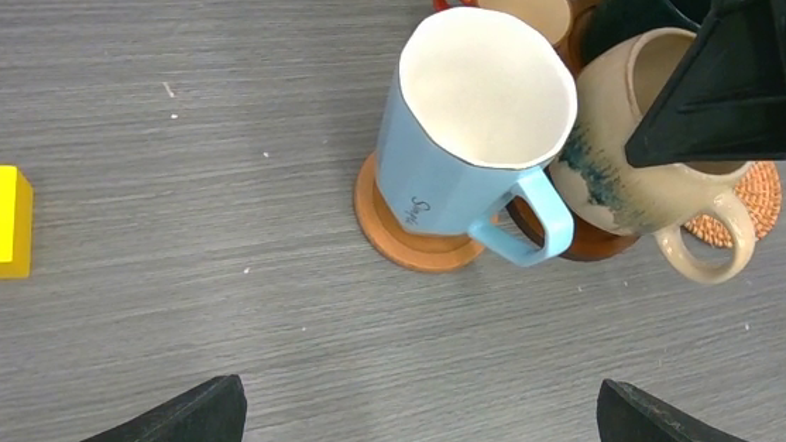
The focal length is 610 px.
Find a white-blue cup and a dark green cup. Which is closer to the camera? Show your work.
White-blue cup: pixel (477, 122), depth ≈ 26.3 cm
Dark green cup: pixel (631, 6), depth ≈ 36.8 cm
Comparison: 26.3 < 36.8
Answer: white-blue cup
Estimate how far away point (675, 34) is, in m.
0.31
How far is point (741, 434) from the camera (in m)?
0.40
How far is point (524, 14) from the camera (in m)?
0.36
